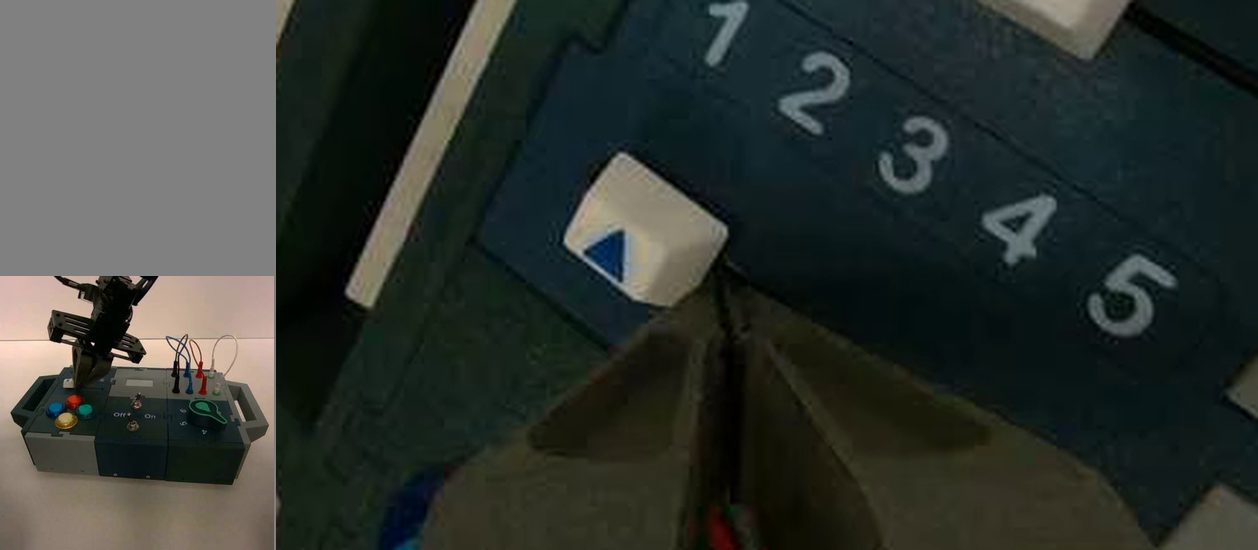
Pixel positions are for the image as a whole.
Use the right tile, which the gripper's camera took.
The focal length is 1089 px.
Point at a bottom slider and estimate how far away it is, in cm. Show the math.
Location: (638, 235)
Edge pixels: (612, 282), (677, 191)
Size in the image = sqrt((677 - 612)**2 + (282 - 191)**2) = 112 px
Physical size ~ 1.5 cm
Distance = focal length * physical size / size in the image = 1089 * 1.5 / 112 = 14.6 cm
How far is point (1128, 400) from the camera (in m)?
0.128
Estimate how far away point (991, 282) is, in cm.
13.3
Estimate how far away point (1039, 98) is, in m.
0.127
